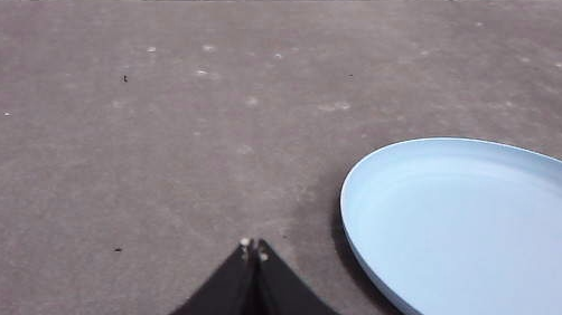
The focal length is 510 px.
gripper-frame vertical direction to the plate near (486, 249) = down
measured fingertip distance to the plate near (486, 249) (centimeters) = 23.3
